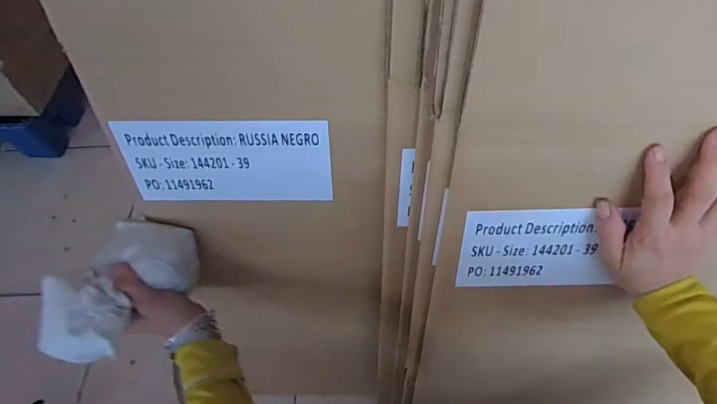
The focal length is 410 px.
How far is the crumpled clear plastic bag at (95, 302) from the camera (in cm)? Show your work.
Opposite edges: (37, 348), (195, 233)
Physical size ≈ 21.5 cm
Apparent size = √((195 - 37)² + (348 - 233)²) = 195 px
Distance from the camera = focal length · physical size / apparent size = 410 · 21.5 / 195 = 45.2 cm
